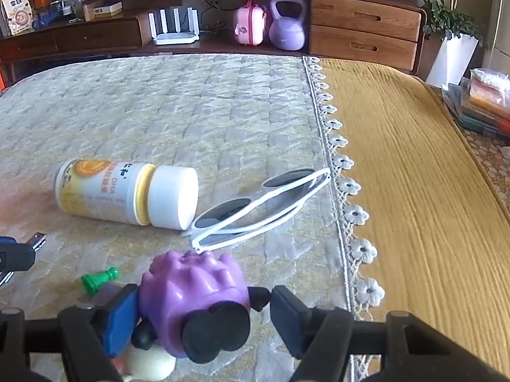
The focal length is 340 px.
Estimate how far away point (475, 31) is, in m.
1.02
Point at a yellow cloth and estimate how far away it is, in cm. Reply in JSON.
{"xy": [453, 262], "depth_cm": 20.5}
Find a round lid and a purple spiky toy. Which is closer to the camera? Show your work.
Round lid: at (174, 185), depth ≈ 22.2 cm
Purple spiky toy: at (195, 301), depth ≈ 12.6 cm
Compare the depths: 12.6 < 22.2
Answer: purple spiky toy
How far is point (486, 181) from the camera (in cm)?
26.8
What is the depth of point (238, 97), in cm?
39.8
